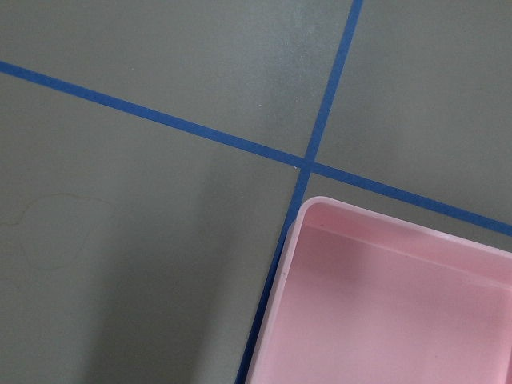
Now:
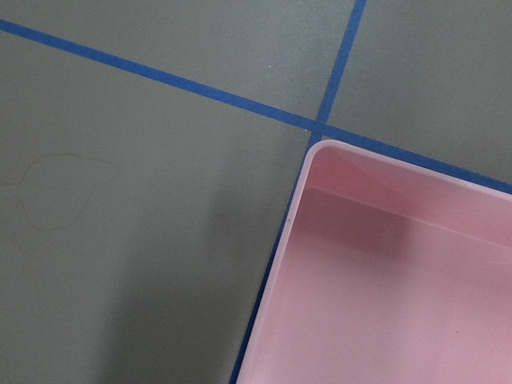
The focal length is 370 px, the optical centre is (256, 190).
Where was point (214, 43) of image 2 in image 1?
[206, 83]
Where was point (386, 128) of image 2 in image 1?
[370, 165]
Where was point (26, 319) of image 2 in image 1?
[28, 356]
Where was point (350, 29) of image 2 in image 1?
[335, 69]
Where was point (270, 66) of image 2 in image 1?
[260, 105]
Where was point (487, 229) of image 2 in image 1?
[462, 262]
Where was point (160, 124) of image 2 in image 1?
[155, 163]
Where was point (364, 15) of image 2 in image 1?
[349, 55]
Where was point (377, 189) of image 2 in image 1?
[362, 230]
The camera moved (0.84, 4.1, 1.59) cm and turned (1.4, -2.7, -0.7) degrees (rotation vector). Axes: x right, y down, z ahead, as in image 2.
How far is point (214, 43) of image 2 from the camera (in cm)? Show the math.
Same point in image 1: (206, 83)
Lens distortion: small
Without the rotation = (206, 83) rotated by (-1.4, 2.7, 0.7) degrees = (225, 93)
Disparity in y = 93 − 43 = 50 px
Pixels from centre = 93 − 190 = -97 px
Depth = (focal length × move down − pixels from centre × move ahead) ÷ disparity = (370 × 4.1 − (-97) × 1.59) ÷ 50 = (1517 − (-154.23)) ÷ 50 = 1671.23 ÷ 50 = 33.4 cm
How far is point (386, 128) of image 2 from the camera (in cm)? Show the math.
Same point in image 1: (370, 165)
Lens distortion: small
Without the rotation = (370, 165) rotated by (-1.4, 2.7, 0.7) degrees = (389, 175)
Disparity in y = 175 − 128 = 47 px
Pixels from centre = 175 − 190 = -15 px
Depth = (focal length × move down − pixels from centre × move ahead) ÷ disparity = (370 × 4.1 − (-15) × 1.59) ÷ 47 = (1517 − (-23.85)) ÷ 47 = 1540.85 ÷ 47 = 32.8 cm
